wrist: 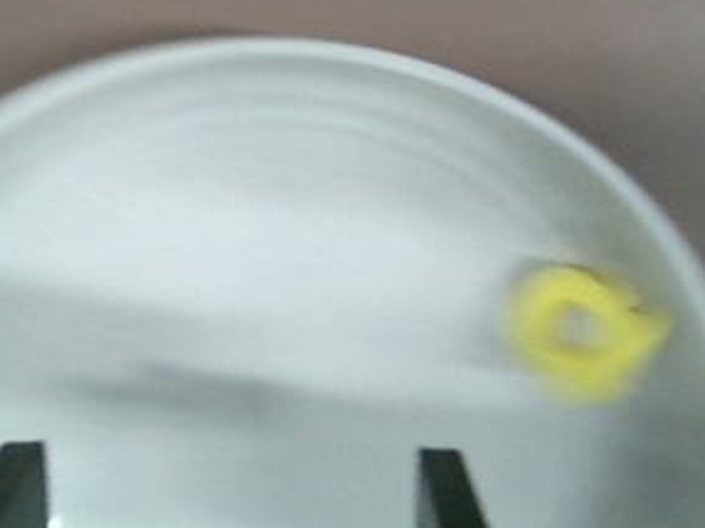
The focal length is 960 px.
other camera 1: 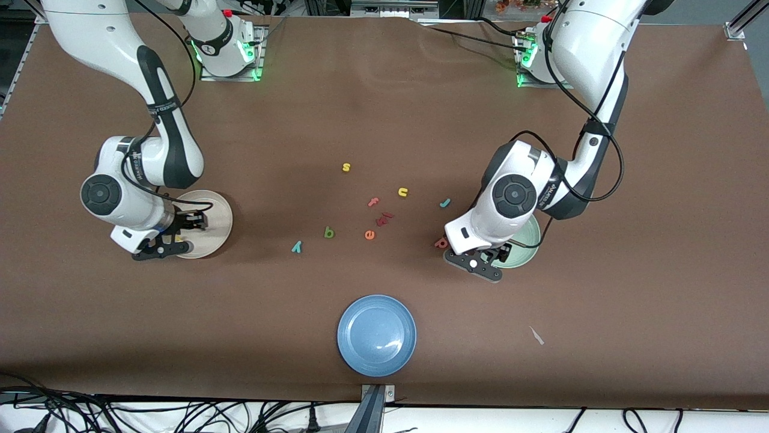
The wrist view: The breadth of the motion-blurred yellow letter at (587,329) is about 3.3 cm.
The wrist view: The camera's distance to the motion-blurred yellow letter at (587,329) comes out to 20.2 cm.
